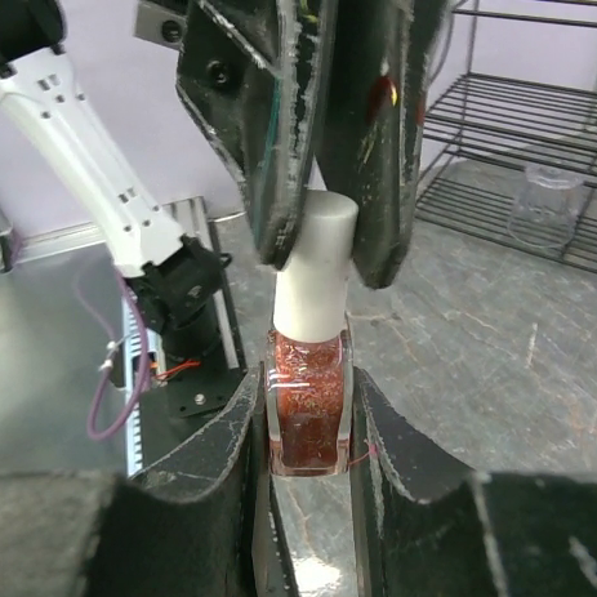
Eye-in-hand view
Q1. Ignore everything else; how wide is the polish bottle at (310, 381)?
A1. 0.019 m.

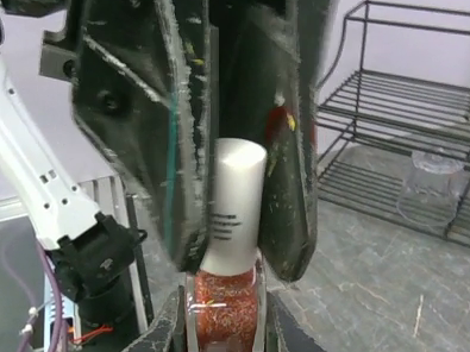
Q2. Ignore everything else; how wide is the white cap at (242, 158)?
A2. 0.011 m.

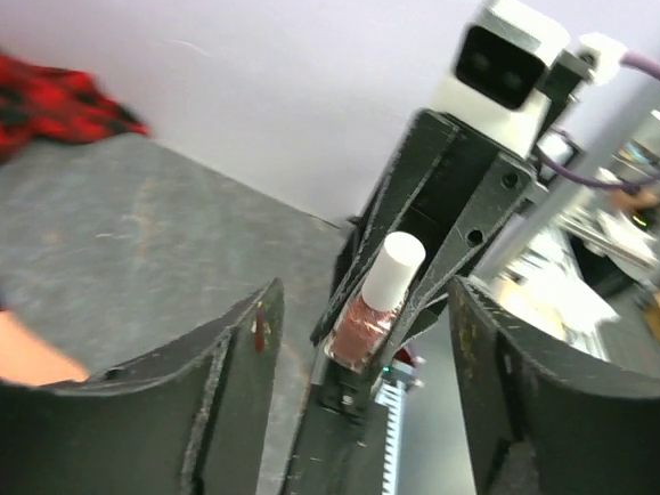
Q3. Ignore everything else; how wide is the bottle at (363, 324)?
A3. 0.018 m.

